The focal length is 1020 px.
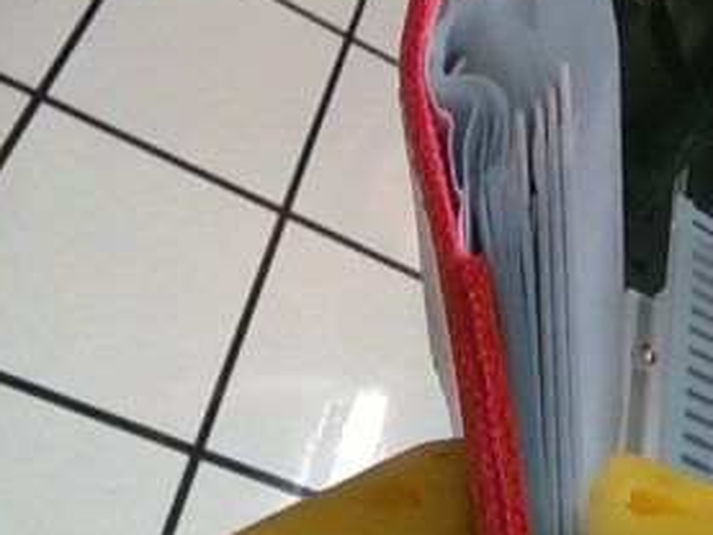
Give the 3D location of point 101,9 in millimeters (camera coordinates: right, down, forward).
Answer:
(-100, -103, 411)

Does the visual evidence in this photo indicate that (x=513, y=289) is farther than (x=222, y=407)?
No

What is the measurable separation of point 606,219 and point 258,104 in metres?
0.35

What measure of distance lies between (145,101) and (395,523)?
0.34m

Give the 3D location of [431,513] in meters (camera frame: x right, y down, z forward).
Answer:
(0.006, 0.019, 0.081)

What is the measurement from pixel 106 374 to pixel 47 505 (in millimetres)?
44

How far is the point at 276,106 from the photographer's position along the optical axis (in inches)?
16.88

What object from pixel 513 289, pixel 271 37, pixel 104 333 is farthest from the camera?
pixel 271 37

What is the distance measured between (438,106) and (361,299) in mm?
331

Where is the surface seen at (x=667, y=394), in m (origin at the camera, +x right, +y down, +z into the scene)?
(0.142, 0.058, 0.459)

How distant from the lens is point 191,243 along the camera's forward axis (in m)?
0.39

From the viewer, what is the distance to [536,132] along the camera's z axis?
8.0 cm

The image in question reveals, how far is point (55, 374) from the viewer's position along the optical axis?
35.0cm

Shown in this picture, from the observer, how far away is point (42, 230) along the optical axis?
1.201 feet

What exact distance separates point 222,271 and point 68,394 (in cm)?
7.0

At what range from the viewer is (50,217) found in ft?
1.21

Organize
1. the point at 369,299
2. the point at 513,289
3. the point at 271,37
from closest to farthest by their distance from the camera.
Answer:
1. the point at 513,289
2. the point at 369,299
3. the point at 271,37

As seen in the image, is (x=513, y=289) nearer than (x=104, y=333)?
Yes

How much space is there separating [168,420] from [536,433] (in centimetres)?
29.5

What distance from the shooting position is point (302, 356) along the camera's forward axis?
0.39 metres

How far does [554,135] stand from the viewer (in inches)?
3.18

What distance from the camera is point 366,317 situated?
407mm

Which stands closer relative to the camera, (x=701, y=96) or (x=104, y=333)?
(x=104, y=333)
